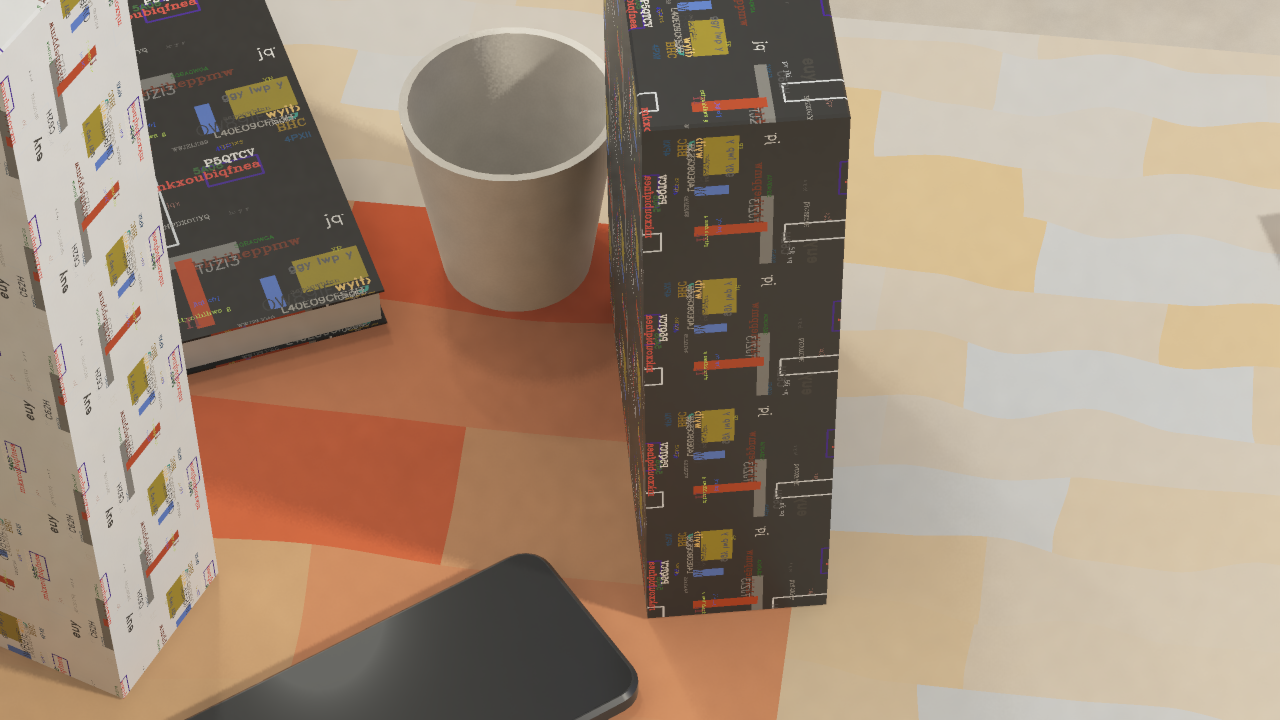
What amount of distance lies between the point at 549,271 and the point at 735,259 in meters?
0.207

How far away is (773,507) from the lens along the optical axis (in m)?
1.089

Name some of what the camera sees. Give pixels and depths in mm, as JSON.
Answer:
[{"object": "cup", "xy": [510, 130], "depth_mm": 1227}]

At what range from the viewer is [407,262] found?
1233mm

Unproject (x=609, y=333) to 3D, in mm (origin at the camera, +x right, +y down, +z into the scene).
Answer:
(-11, -9, 1210)

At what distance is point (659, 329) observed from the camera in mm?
1023

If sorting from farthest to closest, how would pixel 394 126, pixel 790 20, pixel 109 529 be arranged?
pixel 394 126
pixel 109 529
pixel 790 20

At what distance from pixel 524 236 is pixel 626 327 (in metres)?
0.075

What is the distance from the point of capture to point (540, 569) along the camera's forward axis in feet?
3.705

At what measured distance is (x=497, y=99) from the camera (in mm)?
1218

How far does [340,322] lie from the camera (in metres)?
1.208

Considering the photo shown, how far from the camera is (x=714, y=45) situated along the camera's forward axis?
984mm

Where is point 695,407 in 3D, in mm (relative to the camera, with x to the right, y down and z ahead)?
(17, 14, 1050)

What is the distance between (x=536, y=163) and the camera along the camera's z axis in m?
1.235

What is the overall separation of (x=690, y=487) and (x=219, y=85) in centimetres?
29.2

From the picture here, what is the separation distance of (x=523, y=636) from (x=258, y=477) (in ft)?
0.385

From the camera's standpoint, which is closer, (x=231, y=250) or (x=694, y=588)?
(x=694, y=588)

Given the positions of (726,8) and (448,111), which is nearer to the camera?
(726,8)
